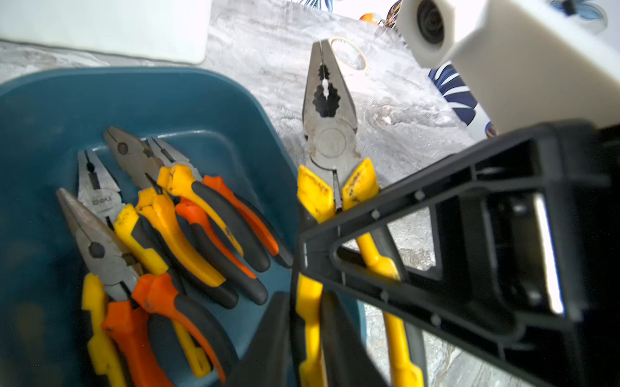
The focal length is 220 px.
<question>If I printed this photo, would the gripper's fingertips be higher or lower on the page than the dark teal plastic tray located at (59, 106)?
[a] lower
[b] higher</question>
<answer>a</answer>
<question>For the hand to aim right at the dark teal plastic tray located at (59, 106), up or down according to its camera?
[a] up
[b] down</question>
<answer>a</answer>
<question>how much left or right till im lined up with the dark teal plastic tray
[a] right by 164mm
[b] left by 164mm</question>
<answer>b</answer>
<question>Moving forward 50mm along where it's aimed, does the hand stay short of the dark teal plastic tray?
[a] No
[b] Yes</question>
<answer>b</answer>
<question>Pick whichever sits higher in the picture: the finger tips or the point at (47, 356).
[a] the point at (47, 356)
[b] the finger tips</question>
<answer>b</answer>
